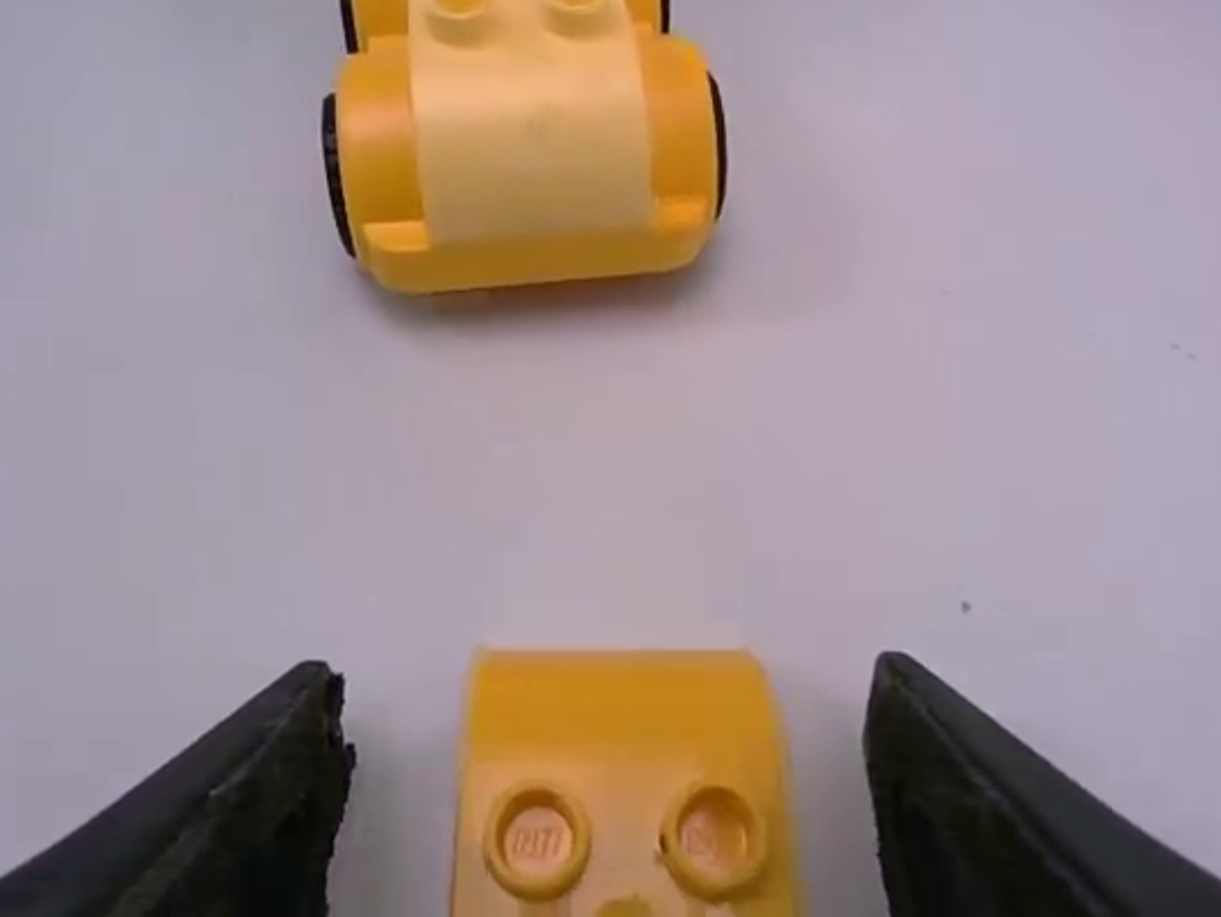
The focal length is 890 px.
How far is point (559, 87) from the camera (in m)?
0.120
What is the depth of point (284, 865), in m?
0.081
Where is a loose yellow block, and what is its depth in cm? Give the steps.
Pixel: (627, 734)
Edges: (459, 783), (790, 783)
Apparent span = 790 - 459 = 331 px
True span ≈ 3.1 cm
Distance from the camera = focal length * true span / apparent span = 890 * 3.1 / 331 = 8.3 cm
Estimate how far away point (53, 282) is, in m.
0.149
